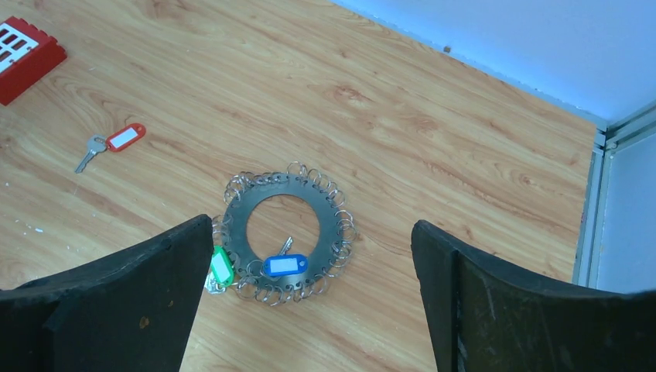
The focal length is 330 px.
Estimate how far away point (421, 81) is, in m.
0.50
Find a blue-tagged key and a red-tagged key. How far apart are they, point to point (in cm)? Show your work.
Blue-tagged key: pixel (281, 265), depth ~ 36.8 cm
Red-tagged key: pixel (133, 132), depth ~ 40.9 cm
Gap in the image plane ~ 24.4 cm
Depth gap = 40.9 - 36.8 = 4.1 cm
Straight-line distance = sqrt(gap in the image plane**2 + depth gap**2) = sqrt(24.4**2 + 4.1**2) = 24.7 cm
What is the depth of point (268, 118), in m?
0.44
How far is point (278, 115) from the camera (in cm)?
44.7
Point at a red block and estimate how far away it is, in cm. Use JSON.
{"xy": [32, 53], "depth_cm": 40.3}
